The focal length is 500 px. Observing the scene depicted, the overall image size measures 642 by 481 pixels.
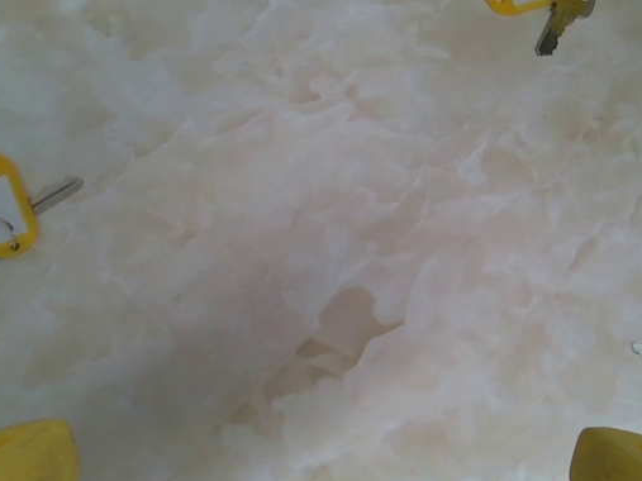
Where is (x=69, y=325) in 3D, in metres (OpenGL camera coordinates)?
(-0.100, -0.034, -0.195)

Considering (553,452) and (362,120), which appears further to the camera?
(362,120)

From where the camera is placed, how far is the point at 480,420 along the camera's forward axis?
196 millimetres

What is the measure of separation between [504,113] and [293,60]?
0.10m

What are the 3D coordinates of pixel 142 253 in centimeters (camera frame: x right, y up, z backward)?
(-7.4, -0.6, -20.6)

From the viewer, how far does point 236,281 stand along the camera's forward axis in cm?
20.6

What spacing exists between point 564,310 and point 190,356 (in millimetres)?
159

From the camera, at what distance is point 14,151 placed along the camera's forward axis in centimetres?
21.5

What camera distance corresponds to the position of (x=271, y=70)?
238 millimetres

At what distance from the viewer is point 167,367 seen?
19.3 cm

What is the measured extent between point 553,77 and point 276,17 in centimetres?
14.0

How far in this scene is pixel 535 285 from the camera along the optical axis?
0.22 metres

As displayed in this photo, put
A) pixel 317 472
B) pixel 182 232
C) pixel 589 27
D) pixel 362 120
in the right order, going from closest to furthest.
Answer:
pixel 317 472 → pixel 182 232 → pixel 362 120 → pixel 589 27

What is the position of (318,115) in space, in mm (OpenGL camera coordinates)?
(-1, 57, -233)

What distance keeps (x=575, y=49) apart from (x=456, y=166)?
0.316 ft

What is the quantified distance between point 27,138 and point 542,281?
233 mm

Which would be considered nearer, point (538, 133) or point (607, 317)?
point (607, 317)

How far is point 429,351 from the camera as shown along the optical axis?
0.20 meters

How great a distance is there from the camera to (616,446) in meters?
0.08

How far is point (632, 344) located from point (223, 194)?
0.618 feet

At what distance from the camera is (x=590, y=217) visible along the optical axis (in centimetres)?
22.8

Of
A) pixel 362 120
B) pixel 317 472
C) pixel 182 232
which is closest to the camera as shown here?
pixel 317 472
